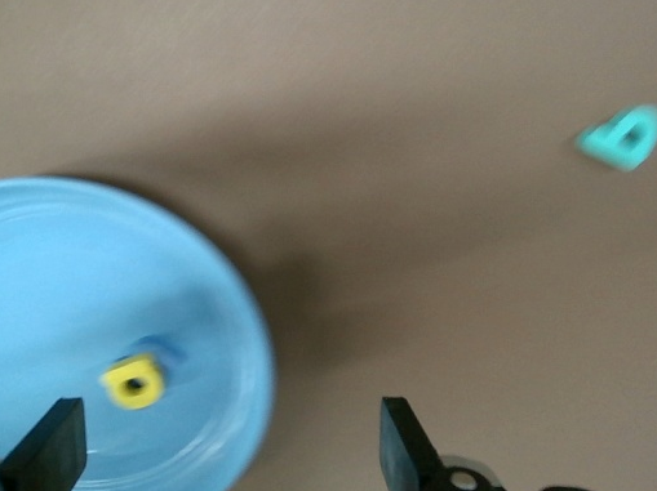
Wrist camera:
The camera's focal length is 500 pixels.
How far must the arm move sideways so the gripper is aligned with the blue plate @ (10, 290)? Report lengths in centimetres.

left 11.2

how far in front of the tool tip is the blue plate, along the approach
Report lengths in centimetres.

7.6

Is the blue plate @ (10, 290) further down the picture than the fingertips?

no

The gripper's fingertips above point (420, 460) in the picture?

yes

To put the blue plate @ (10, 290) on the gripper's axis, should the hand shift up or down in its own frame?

up

